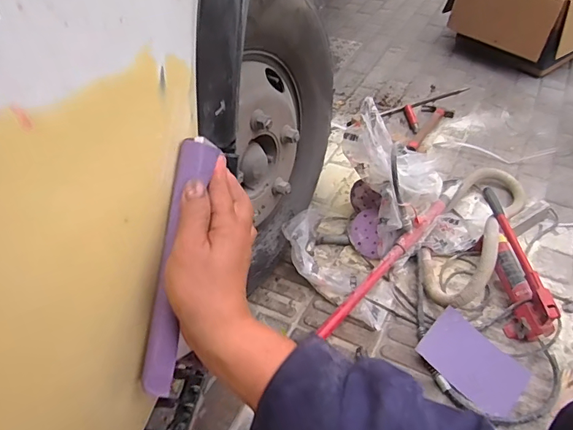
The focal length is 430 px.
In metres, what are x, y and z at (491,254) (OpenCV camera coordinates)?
(0.476, 0.093, 0.955)

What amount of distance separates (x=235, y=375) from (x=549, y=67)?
6.366 feet

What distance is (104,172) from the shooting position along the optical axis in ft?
1.111

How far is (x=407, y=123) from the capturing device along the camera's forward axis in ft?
5.171

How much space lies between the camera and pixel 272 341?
0.370 meters

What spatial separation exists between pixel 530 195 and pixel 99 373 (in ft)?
4.219

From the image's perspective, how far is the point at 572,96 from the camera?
62.02 inches

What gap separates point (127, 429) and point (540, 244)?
1.116 meters

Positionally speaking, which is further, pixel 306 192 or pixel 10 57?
pixel 306 192

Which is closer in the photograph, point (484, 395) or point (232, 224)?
point (232, 224)

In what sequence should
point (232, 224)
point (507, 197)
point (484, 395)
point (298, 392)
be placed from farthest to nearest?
point (507, 197) → point (484, 395) → point (232, 224) → point (298, 392)

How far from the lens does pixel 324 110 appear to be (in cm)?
110.7

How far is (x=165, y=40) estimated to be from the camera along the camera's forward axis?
39.2 centimetres

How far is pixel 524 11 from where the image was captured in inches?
61.23

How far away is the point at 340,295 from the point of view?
1.098m

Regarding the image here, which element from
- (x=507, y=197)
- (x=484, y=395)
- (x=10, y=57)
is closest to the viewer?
(x=10, y=57)

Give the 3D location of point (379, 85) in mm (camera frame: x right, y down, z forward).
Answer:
(398, -547, 1790)

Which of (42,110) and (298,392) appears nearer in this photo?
(42,110)

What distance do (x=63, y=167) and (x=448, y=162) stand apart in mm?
1309

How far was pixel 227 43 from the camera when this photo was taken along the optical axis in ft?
1.550

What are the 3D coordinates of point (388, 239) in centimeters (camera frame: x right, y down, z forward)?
(26.7, 6.3, 109.8)

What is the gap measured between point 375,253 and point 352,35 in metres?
1.478

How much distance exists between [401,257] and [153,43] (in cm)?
88.1
